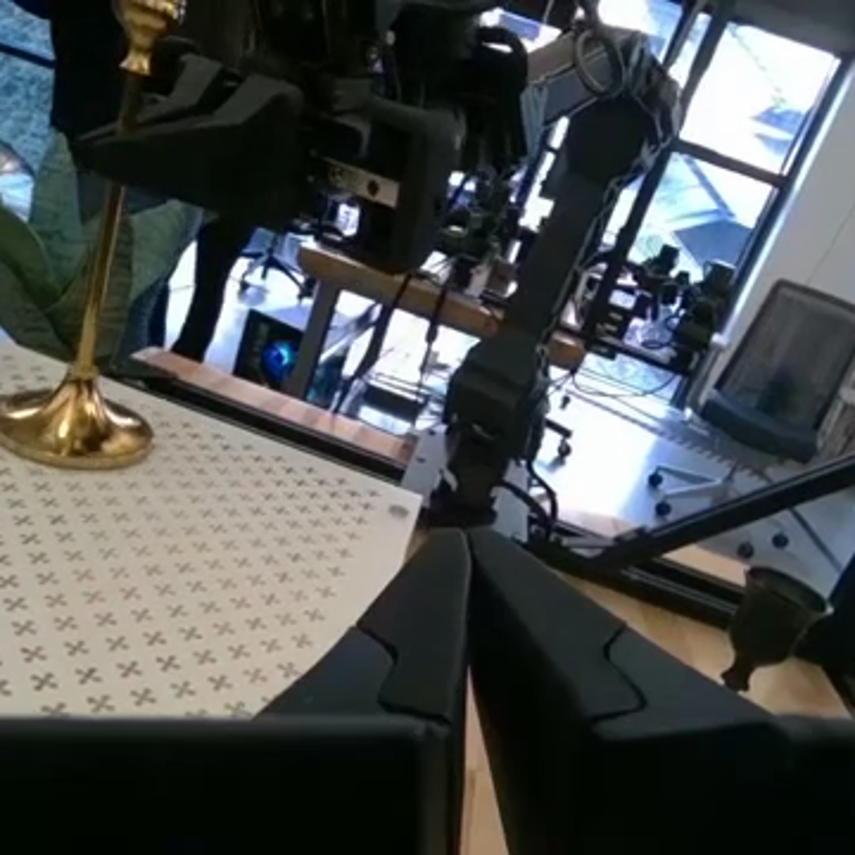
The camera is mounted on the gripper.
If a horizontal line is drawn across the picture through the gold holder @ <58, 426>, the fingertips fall below it.
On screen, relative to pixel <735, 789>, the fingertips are higher.
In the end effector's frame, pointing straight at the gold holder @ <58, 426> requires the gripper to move down.
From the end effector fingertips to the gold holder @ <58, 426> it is 0.258 m.
